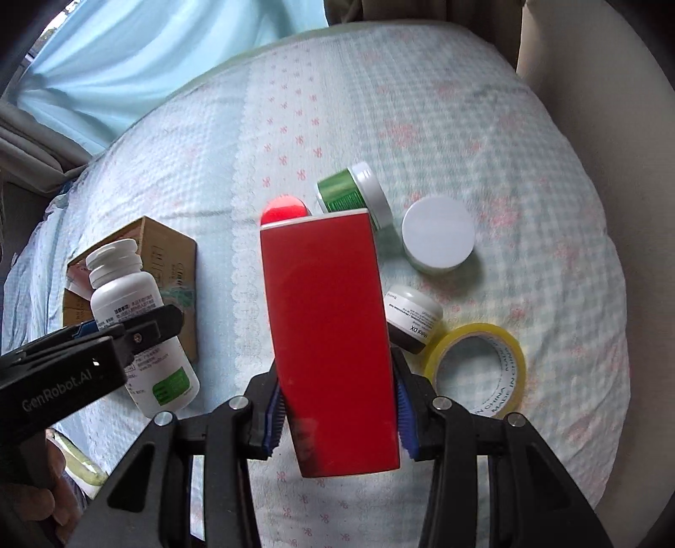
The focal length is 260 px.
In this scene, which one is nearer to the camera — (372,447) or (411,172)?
(372,447)

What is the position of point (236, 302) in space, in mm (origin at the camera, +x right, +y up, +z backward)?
(-122, -16, -296)

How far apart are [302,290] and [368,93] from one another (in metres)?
0.36

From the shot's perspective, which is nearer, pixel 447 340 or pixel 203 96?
pixel 447 340

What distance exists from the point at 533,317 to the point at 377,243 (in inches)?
7.23

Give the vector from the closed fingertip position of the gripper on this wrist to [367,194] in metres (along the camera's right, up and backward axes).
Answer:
(0.024, 0.115, -0.077)

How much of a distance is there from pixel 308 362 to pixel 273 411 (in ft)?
0.07

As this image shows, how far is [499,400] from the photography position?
192mm

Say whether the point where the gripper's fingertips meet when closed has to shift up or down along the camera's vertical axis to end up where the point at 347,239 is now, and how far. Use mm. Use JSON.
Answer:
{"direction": "up", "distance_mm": 54}

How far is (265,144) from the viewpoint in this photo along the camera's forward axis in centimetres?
32.1

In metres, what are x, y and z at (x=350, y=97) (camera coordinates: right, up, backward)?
(0.019, 0.279, -0.302)

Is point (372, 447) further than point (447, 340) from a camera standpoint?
No

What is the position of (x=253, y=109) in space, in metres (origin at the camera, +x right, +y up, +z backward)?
(-0.144, 0.304, -0.345)

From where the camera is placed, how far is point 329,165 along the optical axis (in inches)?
11.44

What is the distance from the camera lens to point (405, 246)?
22.0 cm

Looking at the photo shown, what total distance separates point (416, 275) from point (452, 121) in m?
0.22

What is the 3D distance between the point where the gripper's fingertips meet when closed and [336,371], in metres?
0.04

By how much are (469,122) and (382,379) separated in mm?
340

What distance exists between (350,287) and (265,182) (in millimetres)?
279

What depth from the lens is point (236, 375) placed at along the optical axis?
0.923 feet

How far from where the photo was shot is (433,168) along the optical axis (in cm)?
25.7

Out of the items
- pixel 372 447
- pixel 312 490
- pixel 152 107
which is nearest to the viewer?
pixel 372 447

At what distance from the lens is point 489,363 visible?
0.700 ft

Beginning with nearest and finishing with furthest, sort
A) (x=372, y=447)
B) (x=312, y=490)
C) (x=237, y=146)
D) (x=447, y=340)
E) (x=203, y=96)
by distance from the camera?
(x=372, y=447) < (x=447, y=340) < (x=312, y=490) < (x=237, y=146) < (x=203, y=96)

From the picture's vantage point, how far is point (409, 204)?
259 millimetres

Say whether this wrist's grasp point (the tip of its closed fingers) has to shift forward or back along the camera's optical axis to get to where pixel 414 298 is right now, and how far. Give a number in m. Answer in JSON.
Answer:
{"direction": "forward", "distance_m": 0.081}

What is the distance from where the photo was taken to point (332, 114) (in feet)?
1.00
